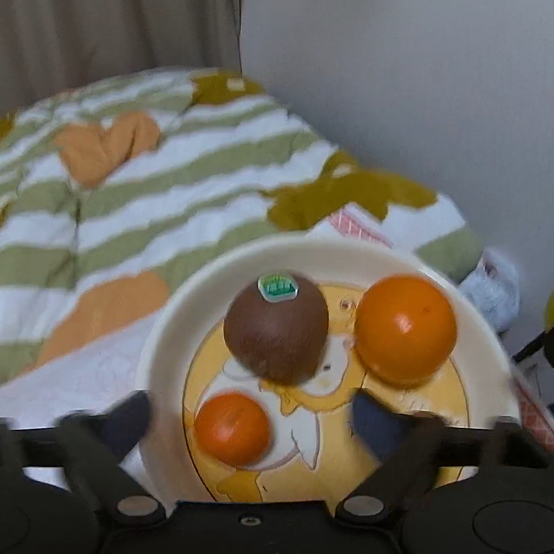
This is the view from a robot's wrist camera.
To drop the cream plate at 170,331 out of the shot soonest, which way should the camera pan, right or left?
Right
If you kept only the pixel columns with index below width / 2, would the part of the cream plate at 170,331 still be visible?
Yes
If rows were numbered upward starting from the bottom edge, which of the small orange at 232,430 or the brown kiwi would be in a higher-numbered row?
The brown kiwi
